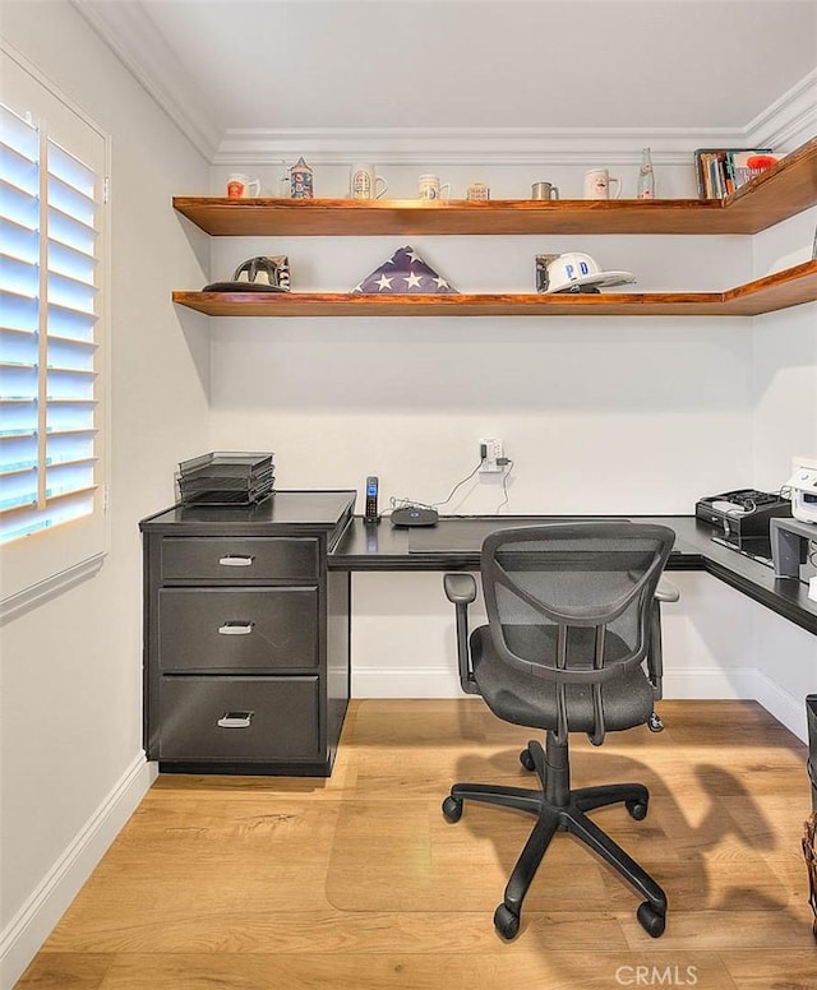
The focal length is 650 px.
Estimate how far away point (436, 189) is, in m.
2.51
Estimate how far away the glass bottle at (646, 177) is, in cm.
262.7
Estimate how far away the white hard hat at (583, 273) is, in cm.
256.4
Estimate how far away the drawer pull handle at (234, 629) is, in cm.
218.6
